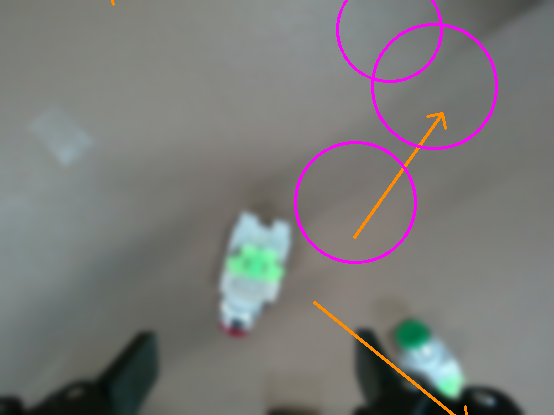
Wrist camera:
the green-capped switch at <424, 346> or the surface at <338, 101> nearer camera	the surface at <338, 101>
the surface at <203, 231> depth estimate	8.9 inches
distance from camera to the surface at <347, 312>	10.2 inches
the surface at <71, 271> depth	8.9 inches
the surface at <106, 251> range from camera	8.8 inches
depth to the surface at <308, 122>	8.4 inches
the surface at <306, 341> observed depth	10.4 inches
